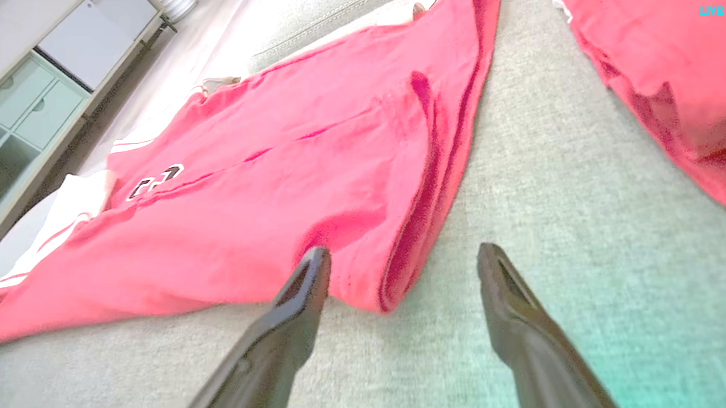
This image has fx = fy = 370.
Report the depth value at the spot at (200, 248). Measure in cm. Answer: Depth: 18.9 cm.
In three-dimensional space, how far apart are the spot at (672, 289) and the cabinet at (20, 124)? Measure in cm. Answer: approx 246.4 cm
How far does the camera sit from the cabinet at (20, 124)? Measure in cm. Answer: The camera is 183.4 cm from the cabinet at (20, 124).
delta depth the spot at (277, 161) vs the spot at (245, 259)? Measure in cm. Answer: My estimate is 4.1 cm.
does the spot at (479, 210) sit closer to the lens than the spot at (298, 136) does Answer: Yes
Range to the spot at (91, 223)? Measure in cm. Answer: It's roughly 27.2 cm from the lens.
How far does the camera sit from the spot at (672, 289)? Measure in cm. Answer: Depth: 9.1 cm.
